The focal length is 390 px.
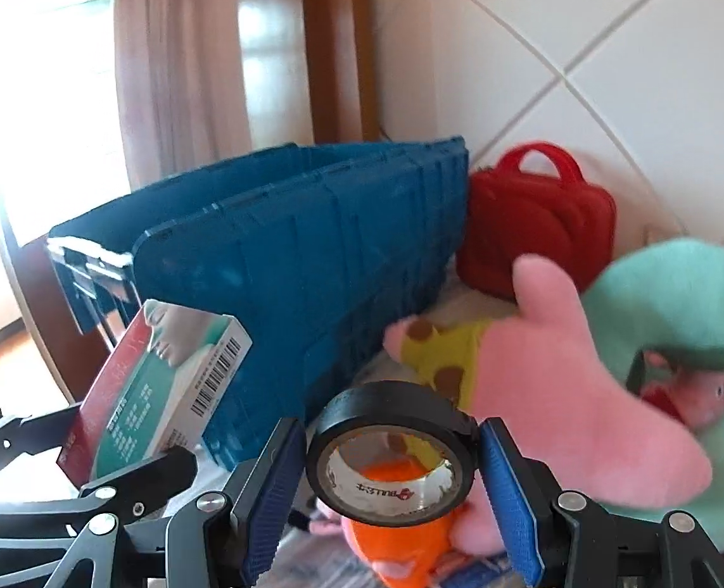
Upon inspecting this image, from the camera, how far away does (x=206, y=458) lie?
1.448 feet

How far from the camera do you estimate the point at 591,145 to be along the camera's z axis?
0.60 meters

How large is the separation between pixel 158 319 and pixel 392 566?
0.823 ft

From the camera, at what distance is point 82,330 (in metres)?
0.51

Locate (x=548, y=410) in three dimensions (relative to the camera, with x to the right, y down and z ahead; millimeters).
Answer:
(116, 71, 215)

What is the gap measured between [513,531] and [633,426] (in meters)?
0.17

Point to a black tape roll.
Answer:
(393,454)

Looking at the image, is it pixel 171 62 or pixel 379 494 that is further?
pixel 171 62

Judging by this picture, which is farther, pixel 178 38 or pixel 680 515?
pixel 178 38

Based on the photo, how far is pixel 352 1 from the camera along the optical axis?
0.70m

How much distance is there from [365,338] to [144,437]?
13.20 inches

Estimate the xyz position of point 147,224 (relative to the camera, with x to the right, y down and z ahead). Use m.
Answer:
(-0.358, -0.121, 0.576)

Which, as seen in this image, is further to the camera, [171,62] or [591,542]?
[171,62]

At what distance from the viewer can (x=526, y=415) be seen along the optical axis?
22.1 centimetres

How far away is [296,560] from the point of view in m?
0.31

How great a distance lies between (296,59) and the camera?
2.677 ft

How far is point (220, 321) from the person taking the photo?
164 mm

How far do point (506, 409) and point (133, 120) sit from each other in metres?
1.55
